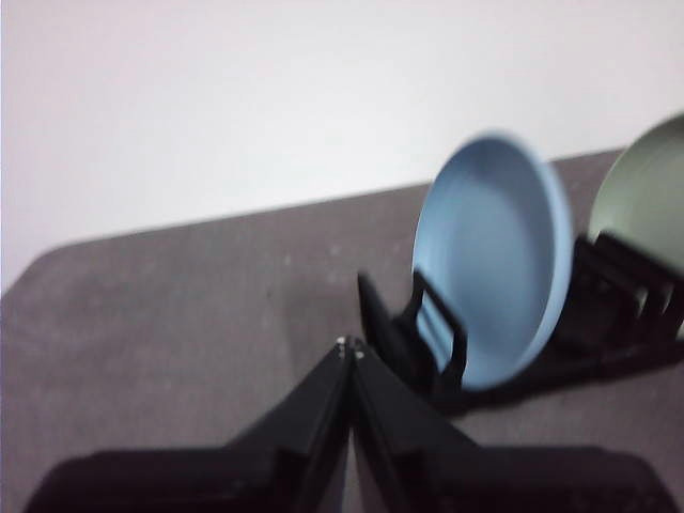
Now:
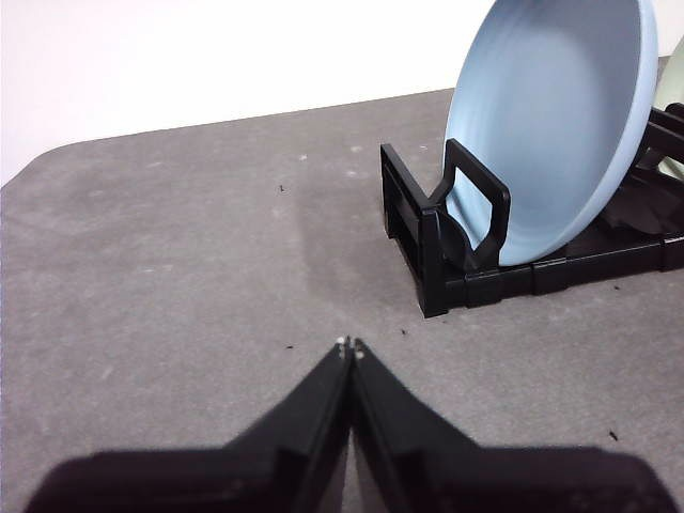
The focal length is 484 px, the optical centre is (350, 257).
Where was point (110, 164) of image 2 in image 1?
[107, 267]
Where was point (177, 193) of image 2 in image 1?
[172, 301]
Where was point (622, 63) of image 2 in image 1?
[548, 231]
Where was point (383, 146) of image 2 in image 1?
[359, 273]
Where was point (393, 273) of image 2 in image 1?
hidden
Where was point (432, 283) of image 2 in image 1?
hidden
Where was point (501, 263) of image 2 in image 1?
[463, 388]
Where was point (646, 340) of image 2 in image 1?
hidden
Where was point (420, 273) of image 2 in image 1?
hidden
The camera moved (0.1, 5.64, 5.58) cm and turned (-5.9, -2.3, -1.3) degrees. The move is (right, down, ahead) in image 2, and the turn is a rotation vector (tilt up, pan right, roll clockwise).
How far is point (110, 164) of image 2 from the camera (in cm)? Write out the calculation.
Same point in image 1: (107, 267)
Lens distortion: small
Corrected for the turn = (107, 267) rotated by (5.9, 2.3, 1.3) degrees = (130, 212)
Disparity in y = 212 - 164 = 48 px
Pixels from centre = 212 - 257 = -45 px
Depth = (focal length * move down - pixels from centre * move ahead) / disparity = (484 * 5.64 - (-45) * 5.58) / 48 = (2729.76 - (-251.1)) / 48 = 2980.86 / 48 = 62.1 cm
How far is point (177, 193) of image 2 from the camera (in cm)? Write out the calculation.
Same point in image 1: (172, 301)
Lens distortion: small
Corrected for the turn = (172, 301) rotated by (5.9, 2.3, 1.3) degrees = (194, 247)
Disparity in y = 247 - 193 = 54 px
Pixels from centre = 247 - 257 = -10 px
Depth = (focal length * move down - pixels from centre * move ahead) / disparity = (484 * 5.64 - (-10) * 5.58) / 54 = (2729.76 - (-55.8)) / 54 = 2785.56 / 54 = 51.6 cm
